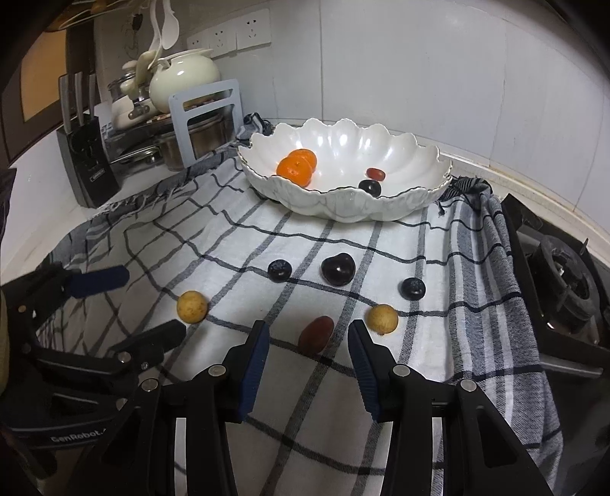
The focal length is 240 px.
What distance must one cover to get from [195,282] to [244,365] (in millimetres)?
153

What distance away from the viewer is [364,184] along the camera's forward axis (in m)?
0.273

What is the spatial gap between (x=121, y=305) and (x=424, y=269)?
30.8 cm

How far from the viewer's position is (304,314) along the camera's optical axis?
185 mm

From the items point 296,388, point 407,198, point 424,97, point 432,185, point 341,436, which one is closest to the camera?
point 341,436

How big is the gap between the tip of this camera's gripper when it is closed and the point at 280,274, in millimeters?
82

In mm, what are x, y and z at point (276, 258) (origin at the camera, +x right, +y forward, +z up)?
(-31, 227, 3)

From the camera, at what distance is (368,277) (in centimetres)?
20.8

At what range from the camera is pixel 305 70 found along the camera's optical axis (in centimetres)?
34.5

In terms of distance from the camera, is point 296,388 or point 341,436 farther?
point 296,388

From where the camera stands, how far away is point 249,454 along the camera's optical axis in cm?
10.8

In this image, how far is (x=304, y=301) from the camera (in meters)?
0.193

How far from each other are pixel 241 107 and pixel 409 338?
1.855ft

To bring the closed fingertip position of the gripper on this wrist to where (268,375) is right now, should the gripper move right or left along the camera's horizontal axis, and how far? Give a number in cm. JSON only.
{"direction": "left", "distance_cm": 2.9}

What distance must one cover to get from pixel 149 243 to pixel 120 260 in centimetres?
4.8

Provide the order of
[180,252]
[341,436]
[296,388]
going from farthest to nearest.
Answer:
1. [180,252]
2. [296,388]
3. [341,436]

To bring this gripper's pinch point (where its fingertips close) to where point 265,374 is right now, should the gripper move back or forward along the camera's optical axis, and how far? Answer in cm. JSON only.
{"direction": "forward", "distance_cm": 2.0}

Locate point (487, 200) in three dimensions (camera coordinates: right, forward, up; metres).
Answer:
(0.240, 0.240, 0.082)

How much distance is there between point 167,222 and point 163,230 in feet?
0.054

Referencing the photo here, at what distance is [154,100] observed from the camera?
319 mm

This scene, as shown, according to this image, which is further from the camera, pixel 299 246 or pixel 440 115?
pixel 440 115

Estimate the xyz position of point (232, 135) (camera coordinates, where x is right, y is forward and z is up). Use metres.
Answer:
(-0.172, 0.456, 0.286)

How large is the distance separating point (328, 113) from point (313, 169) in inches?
6.94

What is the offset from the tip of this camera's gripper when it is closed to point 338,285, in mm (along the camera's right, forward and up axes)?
(24, 69, 17)

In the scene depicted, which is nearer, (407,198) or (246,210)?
(407,198)

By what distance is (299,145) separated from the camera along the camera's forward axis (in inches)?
14.33

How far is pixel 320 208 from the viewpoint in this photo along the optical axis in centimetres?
22.1
